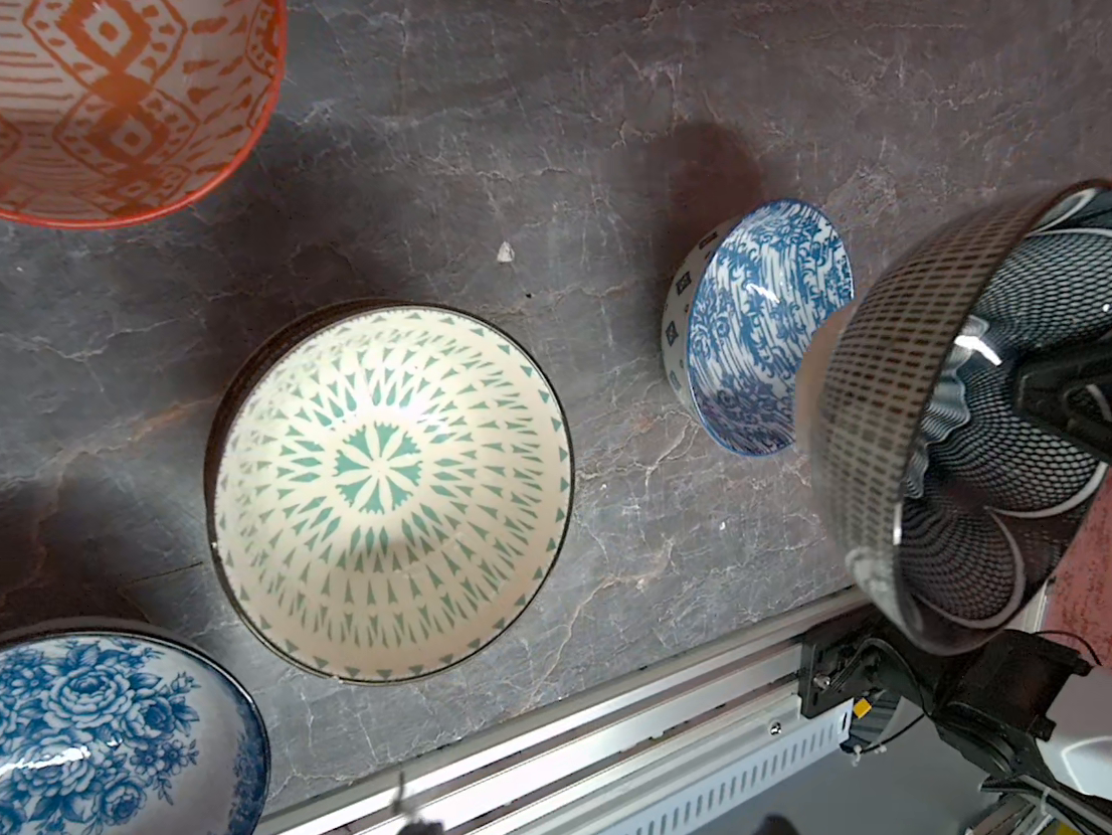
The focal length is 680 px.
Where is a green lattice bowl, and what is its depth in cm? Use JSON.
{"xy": [391, 475], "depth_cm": 26.0}
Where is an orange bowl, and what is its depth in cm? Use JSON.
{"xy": [29, 30], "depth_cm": 20.1}
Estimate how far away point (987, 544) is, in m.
0.210
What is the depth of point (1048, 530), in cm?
20.8
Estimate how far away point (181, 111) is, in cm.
21.5
